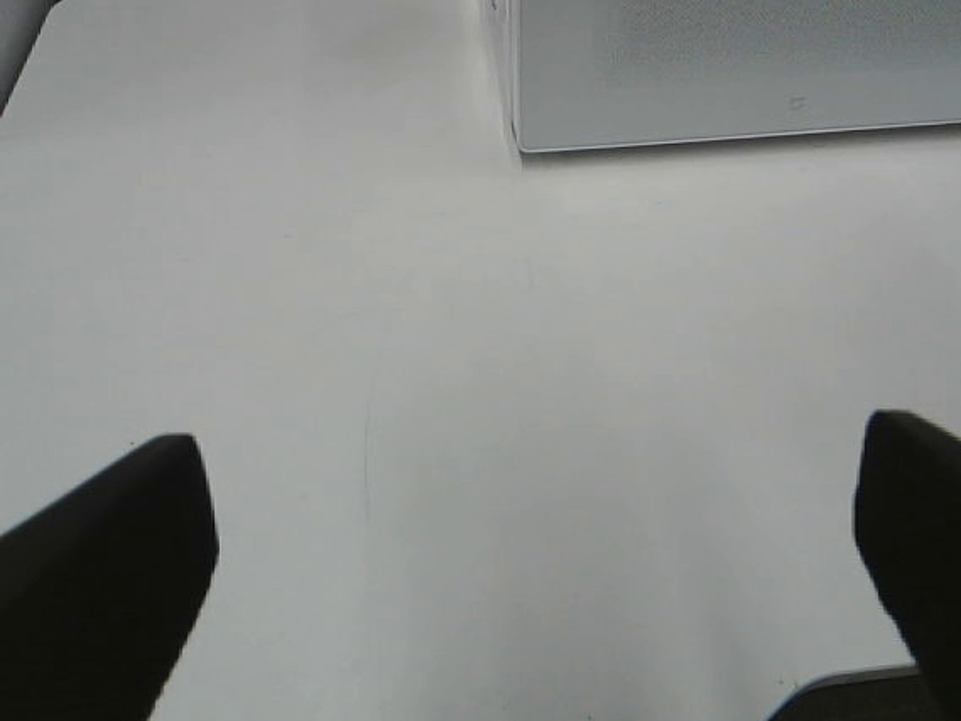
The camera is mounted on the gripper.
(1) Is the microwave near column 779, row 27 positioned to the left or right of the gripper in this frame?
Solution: Right.
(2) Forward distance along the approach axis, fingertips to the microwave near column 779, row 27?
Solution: Roughly 0.413 meters.
